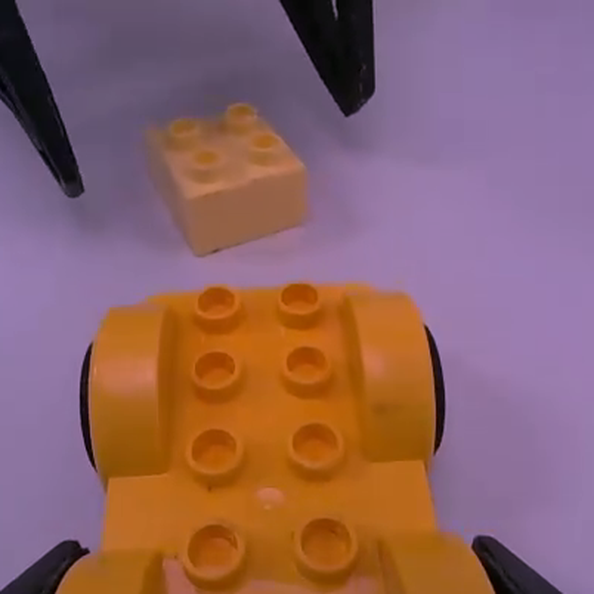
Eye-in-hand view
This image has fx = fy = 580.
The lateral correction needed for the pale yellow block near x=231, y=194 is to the left.
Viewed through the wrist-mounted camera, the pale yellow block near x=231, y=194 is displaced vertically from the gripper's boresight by 0.05m up.
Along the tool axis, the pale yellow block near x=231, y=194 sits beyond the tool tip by 0.08m.
